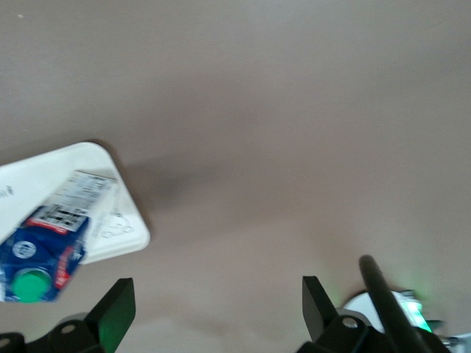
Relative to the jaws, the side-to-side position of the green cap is 21 centimeters left.
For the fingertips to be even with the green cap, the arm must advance 14 centimeters.
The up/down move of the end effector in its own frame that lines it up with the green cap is 7 centimeters down.
